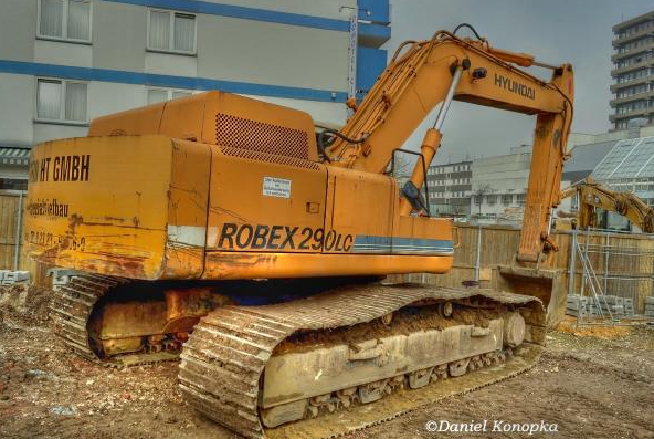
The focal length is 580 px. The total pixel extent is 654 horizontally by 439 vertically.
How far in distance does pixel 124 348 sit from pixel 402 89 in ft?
14.0

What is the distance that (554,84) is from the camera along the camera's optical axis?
29.6 ft

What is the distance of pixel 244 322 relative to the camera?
4.66 metres

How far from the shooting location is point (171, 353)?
21.9 feet

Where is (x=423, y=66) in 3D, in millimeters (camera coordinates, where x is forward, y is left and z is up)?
(6966, -1165, 1837)

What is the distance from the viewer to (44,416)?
482cm

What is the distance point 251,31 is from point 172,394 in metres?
12.3

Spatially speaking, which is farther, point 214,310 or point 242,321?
point 214,310

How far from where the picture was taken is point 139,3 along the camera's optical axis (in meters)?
14.9

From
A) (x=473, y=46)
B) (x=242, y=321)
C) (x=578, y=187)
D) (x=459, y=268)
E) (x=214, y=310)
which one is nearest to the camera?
(x=242, y=321)

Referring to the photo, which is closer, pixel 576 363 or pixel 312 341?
pixel 312 341

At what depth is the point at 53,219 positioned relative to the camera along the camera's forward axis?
5.09 m

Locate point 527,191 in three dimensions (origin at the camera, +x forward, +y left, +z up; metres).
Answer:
(9.66, -3.35, 0.46)

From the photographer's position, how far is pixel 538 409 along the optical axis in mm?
5784

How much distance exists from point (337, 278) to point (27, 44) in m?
12.4

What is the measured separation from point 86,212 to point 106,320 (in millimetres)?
1917

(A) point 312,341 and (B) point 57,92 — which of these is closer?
(A) point 312,341

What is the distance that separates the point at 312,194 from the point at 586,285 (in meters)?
9.45

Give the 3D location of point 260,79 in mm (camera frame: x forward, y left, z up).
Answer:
(16119, 1860, 3906)

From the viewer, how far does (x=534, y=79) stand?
28.3 feet

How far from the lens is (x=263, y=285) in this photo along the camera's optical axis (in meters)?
6.07

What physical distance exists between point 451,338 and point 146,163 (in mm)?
3825

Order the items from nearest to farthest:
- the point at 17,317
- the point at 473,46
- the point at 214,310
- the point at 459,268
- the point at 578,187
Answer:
the point at 214,310
the point at 473,46
the point at 17,317
the point at 459,268
the point at 578,187
